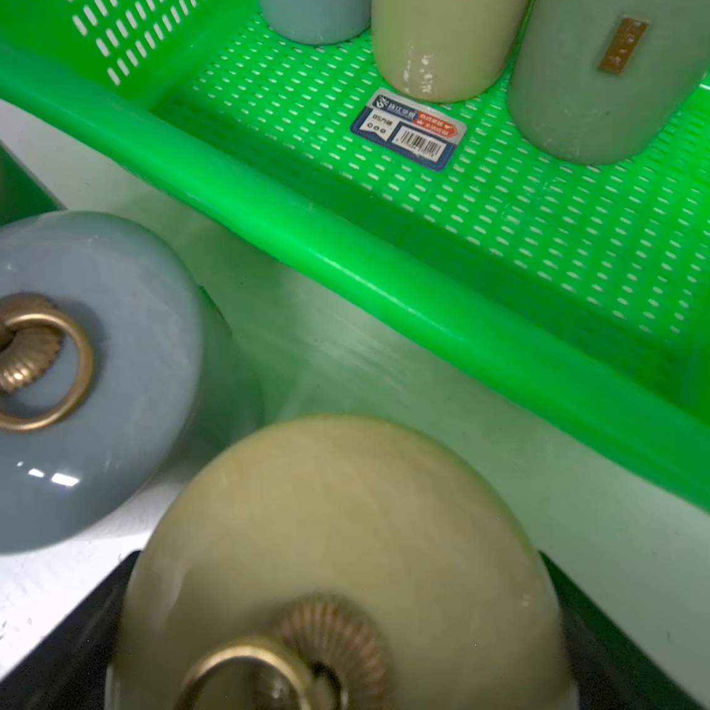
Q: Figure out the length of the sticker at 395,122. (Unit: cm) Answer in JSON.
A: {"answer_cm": 5.4}
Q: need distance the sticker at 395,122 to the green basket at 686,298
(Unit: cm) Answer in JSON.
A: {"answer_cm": 15.9}
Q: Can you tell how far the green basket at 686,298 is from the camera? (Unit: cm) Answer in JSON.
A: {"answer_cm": 18.8}
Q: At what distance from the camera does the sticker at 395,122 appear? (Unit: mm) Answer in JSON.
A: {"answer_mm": 226}
